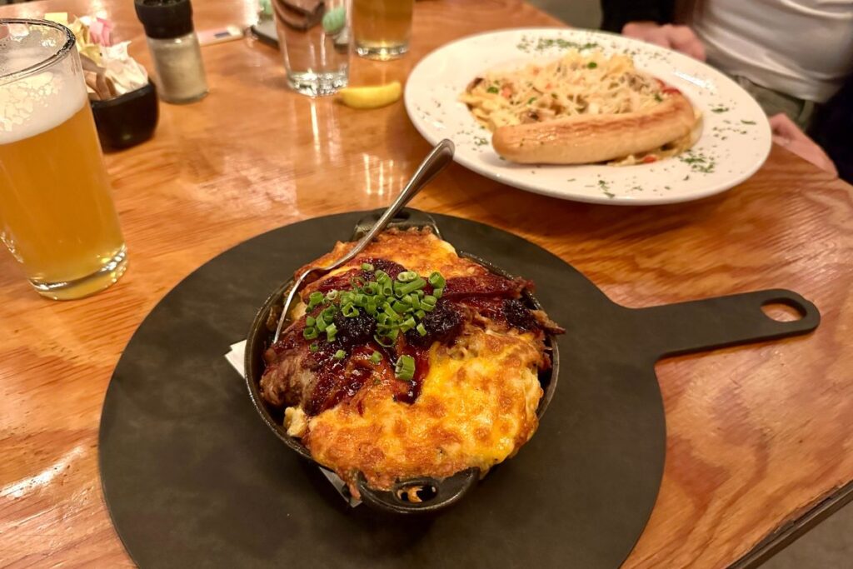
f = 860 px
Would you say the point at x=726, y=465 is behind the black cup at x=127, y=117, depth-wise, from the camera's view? No.
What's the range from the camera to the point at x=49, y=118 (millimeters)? About 479 millimeters.
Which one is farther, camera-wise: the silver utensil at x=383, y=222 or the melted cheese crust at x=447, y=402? The silver utensil.
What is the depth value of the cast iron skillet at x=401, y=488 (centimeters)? About 38.7 centimeters.
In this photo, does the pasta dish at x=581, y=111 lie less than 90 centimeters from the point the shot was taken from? Yes.
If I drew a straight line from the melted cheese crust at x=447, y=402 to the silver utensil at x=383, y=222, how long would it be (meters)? About 0.134 meters.
